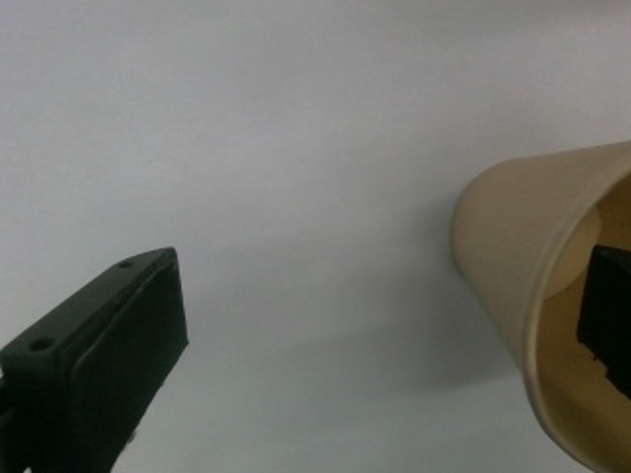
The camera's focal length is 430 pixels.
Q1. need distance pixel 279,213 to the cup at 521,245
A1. 8.6 cm

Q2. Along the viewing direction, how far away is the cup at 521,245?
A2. 8.6 cm

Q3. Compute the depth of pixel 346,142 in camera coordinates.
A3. 14.5 cm

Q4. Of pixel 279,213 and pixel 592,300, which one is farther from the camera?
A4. Pixel 279,213

